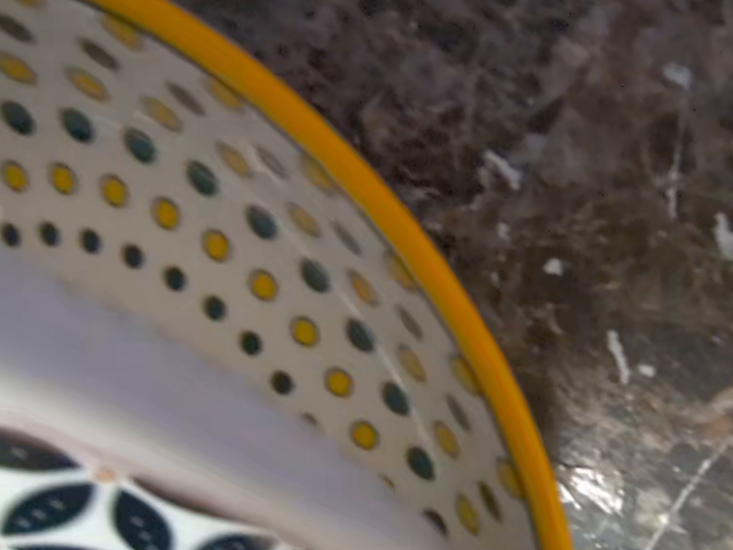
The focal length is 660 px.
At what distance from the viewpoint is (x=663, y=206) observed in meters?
0.120

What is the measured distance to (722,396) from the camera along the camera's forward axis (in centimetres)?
12.4

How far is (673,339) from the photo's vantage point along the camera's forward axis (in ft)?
0.408

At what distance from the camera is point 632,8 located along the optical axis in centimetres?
11.5

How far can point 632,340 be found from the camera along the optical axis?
0.415 ft

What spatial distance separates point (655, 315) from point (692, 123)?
0.107ft

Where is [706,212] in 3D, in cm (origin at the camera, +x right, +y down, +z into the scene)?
(6.0, -1.0, 11.8)

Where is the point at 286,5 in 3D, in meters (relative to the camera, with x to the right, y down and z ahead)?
(-0.015, -0.047, 0.130)

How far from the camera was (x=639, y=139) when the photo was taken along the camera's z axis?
119 millimetres

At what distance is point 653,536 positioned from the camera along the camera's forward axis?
0.439ft

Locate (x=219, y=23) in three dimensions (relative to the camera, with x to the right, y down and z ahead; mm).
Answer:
(-29, -46, 134)

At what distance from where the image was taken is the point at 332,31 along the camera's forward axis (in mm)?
129

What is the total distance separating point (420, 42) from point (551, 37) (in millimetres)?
23

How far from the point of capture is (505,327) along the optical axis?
0.434 ft
